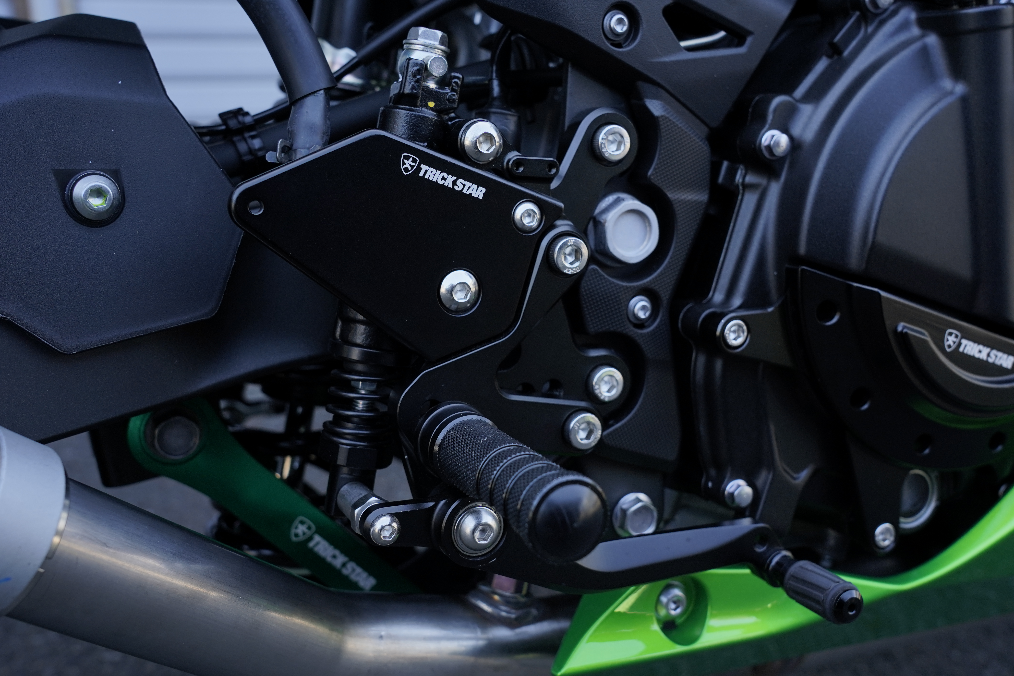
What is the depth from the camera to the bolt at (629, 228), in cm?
42.1
